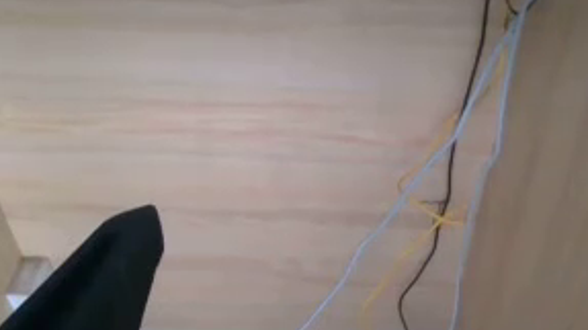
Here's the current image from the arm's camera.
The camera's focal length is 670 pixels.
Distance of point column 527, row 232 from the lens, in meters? 0.750 meters.
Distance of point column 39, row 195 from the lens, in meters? 1.064 meters.
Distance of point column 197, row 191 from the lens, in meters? 1.038 meters.
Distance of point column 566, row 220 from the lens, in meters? 0.633 meters.
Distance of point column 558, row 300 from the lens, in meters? 0.645 meters.
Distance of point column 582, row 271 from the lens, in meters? 0.589 meters.
